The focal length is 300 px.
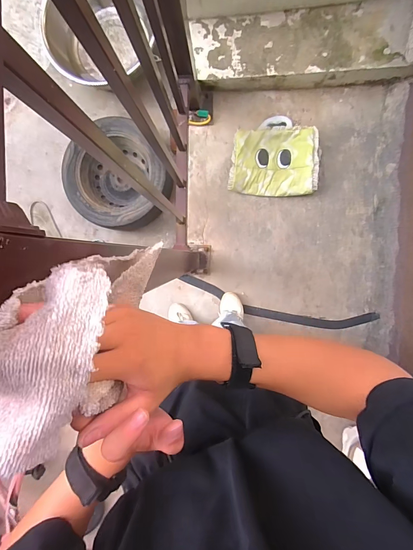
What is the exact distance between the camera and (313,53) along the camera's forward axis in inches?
48.27

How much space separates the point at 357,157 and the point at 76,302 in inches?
59.46

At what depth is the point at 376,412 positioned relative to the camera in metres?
0.27

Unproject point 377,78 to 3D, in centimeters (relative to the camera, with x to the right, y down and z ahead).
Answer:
(73.7, -85.0, 128.6)

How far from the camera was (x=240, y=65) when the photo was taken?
1.24 m

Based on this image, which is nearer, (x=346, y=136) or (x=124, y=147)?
(x=346, y=136)

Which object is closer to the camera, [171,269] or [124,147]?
[171,269]

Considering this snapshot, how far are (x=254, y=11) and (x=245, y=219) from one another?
845mm

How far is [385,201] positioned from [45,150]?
77.87 inches

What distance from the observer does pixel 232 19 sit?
124.1 centimetres

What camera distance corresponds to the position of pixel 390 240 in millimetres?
1313

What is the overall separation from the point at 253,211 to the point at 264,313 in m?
0.48

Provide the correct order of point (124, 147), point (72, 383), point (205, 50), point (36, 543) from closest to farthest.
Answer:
point (72, 383) < point (36, 543) < point (205, 50) < point (124, 147)

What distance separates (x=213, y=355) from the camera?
27.8cm

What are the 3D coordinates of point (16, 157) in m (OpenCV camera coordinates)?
(-1.185, -0.733, 1.861)

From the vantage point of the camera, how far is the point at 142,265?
1.056 ft

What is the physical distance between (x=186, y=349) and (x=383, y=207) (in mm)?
1384

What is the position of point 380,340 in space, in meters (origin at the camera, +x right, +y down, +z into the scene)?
(0.768, 0.288, 1.315)

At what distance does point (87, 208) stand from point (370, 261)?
1471mm

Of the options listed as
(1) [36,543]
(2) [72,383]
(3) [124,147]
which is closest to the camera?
(2) [72,383]

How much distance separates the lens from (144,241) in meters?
1.83

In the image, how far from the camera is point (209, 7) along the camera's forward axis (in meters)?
1.22

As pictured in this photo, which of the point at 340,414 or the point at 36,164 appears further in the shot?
the point at 36,164
